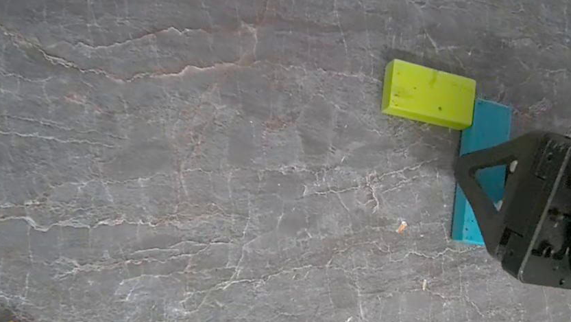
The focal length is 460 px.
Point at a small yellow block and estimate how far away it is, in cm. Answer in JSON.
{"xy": [426, 95], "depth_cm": 29.4}
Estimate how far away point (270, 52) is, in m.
0.280
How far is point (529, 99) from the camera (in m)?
0.335
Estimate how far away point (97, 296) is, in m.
0.249
